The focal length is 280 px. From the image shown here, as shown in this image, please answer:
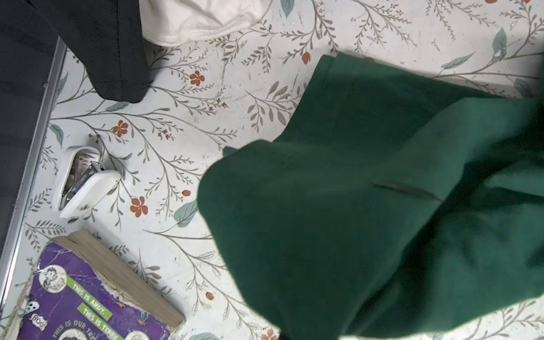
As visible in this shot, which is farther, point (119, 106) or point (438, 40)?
point (119, 106)

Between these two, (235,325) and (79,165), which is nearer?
(235,325)

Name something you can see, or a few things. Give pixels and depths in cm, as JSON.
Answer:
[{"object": "white stapler", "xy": [84, 185], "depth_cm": 26.5}, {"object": "purple book", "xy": [80, 338], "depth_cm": 25.7}]

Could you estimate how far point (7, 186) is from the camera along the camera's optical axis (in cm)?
37.1

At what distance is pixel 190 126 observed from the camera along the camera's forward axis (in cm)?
27.4

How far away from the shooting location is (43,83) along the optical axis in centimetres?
38.2

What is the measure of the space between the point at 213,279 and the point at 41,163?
0.22 meters

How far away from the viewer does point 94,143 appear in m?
0.30

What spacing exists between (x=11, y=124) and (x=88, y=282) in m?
0.23

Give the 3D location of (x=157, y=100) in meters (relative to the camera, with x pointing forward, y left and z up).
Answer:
(0.286, 0.110, 0.064)

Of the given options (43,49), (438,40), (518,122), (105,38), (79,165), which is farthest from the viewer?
(43,49)

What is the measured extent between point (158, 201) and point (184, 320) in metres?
0.10

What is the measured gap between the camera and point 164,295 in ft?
0.88

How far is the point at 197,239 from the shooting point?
0.26 metres

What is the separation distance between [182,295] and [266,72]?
0.20 meters

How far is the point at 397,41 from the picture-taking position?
8.91 inches

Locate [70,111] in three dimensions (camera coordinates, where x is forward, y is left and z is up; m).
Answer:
(0.313, 0.205, 0.058)

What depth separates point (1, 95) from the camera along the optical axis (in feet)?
1.14
